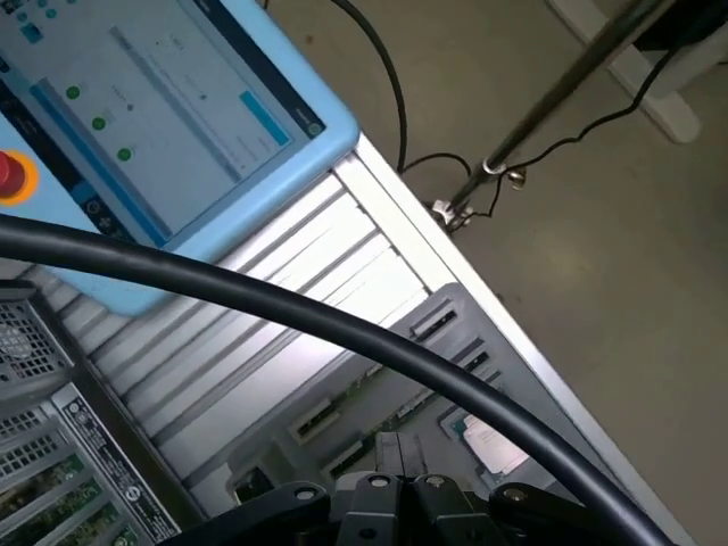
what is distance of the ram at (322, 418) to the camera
approximately 306 millimetres
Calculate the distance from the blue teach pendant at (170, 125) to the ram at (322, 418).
approximately 228 millimetres
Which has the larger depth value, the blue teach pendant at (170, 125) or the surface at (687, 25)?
the surface at (687, 25)
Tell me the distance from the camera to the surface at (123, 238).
approximately 300 millimetres
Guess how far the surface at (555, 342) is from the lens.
approximately 1201 millimetres
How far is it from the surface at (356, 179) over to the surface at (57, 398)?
approximately 267 millimetres
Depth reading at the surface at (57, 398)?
approximately 313 millimetres
